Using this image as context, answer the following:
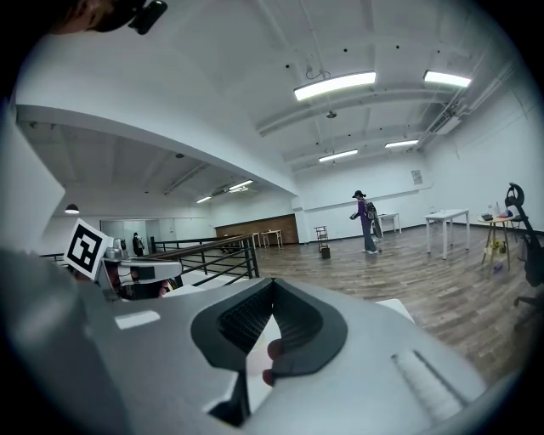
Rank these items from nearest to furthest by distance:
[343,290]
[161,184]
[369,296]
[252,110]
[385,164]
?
1. [369,296]
2. [343,290]
3. [252,110]
4. [385,164]
5. [161,184]

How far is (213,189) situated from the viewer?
5.951 meters

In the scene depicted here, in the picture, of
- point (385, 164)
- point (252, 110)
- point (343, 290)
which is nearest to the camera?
point (343, 290)

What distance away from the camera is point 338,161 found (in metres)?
4.446

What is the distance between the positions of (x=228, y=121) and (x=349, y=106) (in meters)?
2.477

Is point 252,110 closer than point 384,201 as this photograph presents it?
Yes

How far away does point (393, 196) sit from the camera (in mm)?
3756

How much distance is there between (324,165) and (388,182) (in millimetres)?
2571

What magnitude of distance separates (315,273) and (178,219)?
6.400 metres

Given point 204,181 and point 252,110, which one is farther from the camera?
point 204,181

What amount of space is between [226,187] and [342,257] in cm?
510.2

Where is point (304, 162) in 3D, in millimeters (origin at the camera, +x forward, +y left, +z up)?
(4735, -1176, 2115)

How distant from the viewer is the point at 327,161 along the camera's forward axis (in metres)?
4.413

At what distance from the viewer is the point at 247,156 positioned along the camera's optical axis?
2318 mm

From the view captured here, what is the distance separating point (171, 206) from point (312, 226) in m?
6.695

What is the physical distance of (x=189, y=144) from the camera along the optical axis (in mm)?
1219

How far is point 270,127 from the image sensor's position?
2781 millimetres

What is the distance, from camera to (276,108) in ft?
7.520

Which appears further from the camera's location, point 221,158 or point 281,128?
point 281,128

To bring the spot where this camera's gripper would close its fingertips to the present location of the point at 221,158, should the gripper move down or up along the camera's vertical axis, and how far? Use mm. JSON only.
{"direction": "up", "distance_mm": 895}

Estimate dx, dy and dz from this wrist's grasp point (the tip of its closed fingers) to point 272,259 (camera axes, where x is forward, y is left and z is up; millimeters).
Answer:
(3673, 60, -1250)

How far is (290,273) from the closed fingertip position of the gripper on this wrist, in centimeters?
273.1

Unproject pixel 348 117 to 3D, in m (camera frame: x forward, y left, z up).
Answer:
(2.503, -1.880, 2.513)

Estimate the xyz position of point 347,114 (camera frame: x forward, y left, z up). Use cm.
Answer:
(239.0, -177.0, 250.4)

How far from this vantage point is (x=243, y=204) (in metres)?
6.122

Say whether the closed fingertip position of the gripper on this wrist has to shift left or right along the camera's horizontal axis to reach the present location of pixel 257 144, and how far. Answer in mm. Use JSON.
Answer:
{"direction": "left", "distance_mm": 384}

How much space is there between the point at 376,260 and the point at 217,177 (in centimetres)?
580.3
